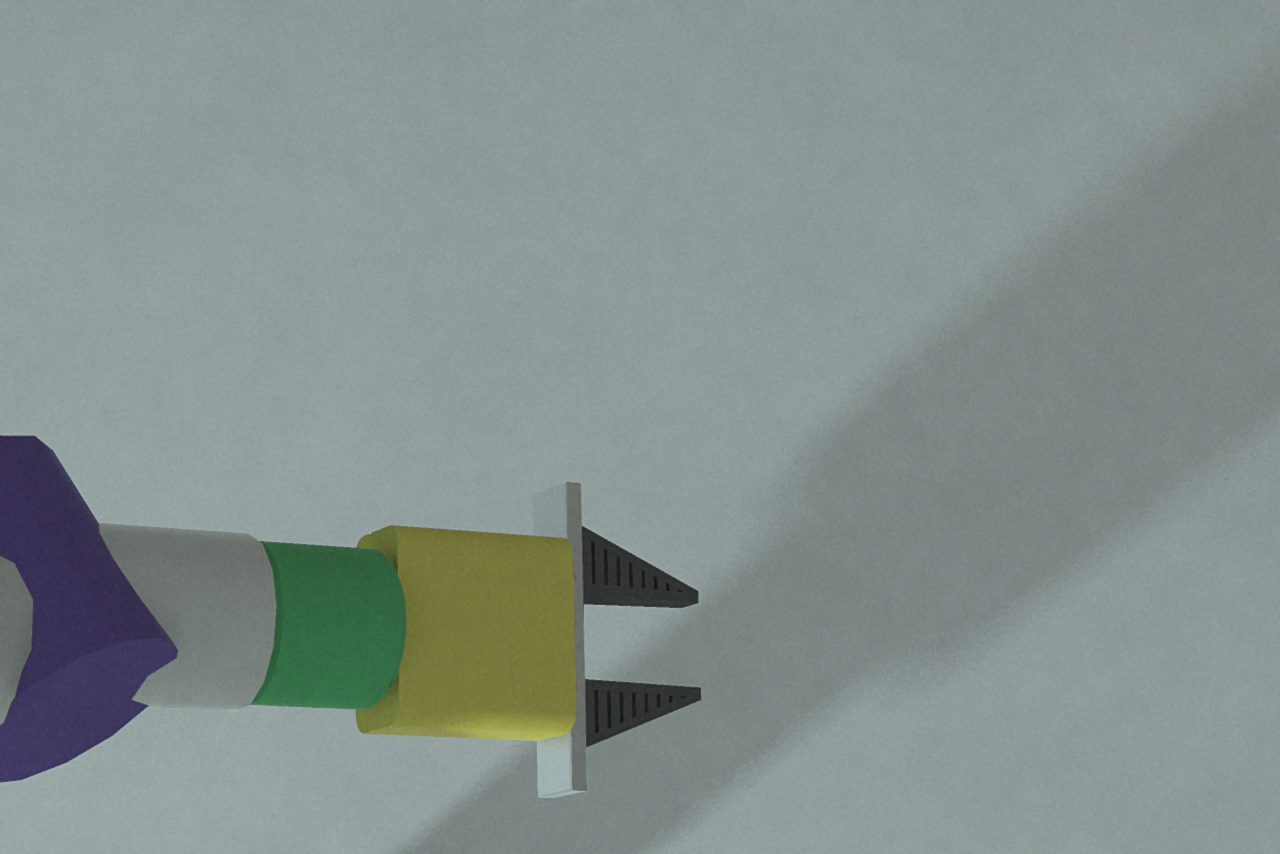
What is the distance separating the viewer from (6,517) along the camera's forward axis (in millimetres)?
911

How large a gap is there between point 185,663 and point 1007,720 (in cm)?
45.2

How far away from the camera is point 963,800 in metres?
1.28

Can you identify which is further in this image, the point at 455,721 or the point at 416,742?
the point at 416,742

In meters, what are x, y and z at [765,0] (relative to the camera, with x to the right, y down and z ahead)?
(0.054, -0.184, 1.426)

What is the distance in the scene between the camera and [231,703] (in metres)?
0.95

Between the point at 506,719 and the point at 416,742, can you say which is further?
the point at 416,742

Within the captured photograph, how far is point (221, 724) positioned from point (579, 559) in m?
0.32

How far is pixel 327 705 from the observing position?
0.97m

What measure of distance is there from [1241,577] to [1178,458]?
0.06 meters

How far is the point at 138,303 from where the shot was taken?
1.36 metres

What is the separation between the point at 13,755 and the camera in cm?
92.3

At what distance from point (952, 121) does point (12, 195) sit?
396mm

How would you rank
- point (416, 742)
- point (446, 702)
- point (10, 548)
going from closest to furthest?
point (10, 548) < point (446, 702) < point (416, 742)

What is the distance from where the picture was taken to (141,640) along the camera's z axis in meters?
0.91

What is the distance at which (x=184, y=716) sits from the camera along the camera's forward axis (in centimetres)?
128.8

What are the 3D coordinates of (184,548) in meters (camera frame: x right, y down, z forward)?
(-0.130, 0.035, 0.943)

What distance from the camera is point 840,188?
54.68 inches

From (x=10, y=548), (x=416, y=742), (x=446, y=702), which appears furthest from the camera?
(x=416, y=742)

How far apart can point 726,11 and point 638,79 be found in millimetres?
51

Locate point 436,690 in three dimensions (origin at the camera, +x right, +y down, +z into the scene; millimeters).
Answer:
(-60, 78, 977)

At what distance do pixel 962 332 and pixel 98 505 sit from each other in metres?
0.36

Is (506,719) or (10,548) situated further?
(506,719)
